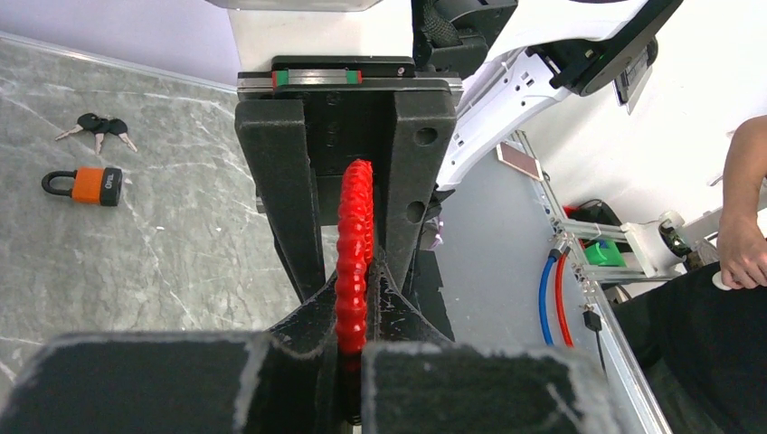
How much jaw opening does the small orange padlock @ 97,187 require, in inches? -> Around 1.6 in.
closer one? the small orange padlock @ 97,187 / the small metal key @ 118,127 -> The small orange padlock.
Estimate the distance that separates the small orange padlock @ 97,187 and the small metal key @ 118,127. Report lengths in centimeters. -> Around 11.1 cm.
